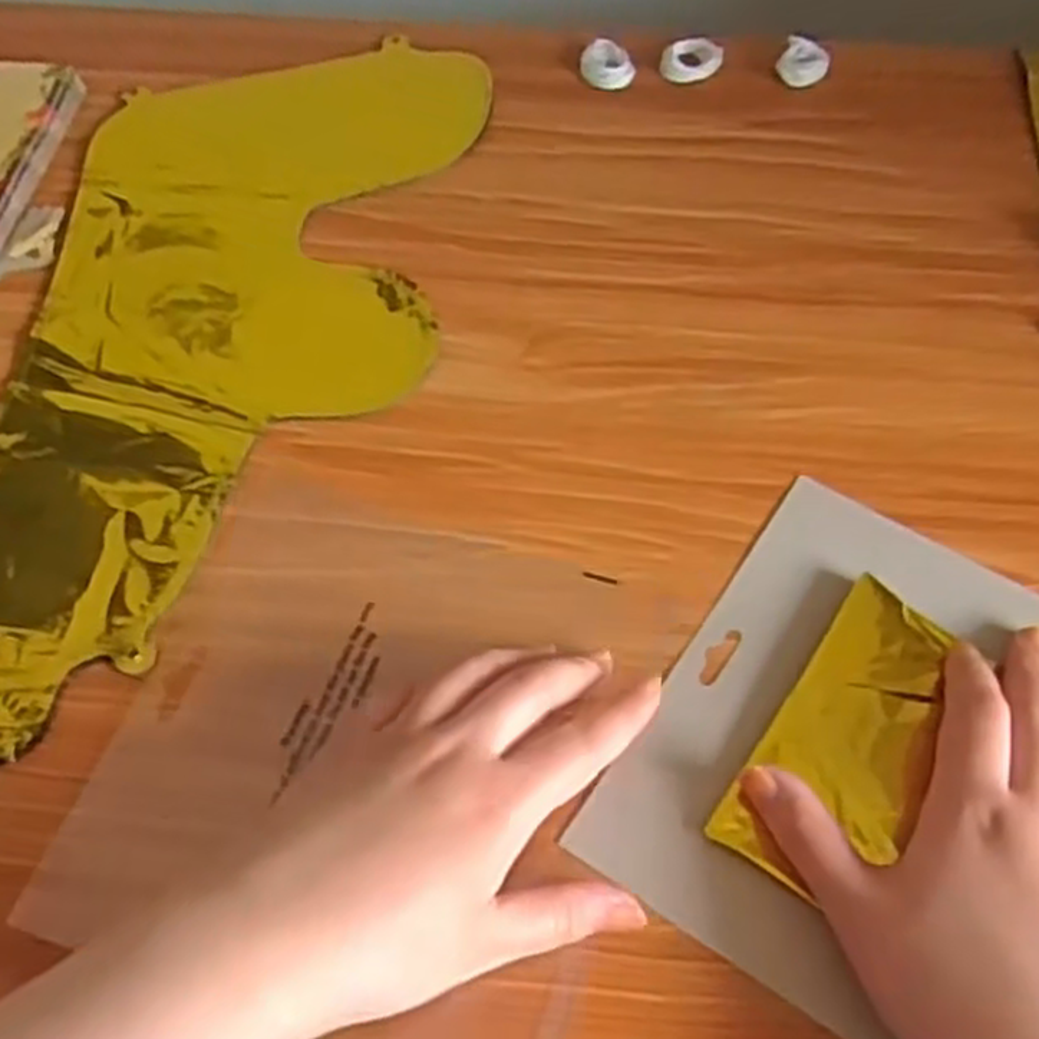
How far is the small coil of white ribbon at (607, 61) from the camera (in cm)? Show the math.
Edges: (579, 67), (635, 67)
Actual size ≈ 3.2 cm
Apparent size = 635 − 579 = 56 px
Focal length ≈ 1040 px
Distance = focal length × actual size / apparent size = 1040 × 3.2 / 56 = 59.4 cm
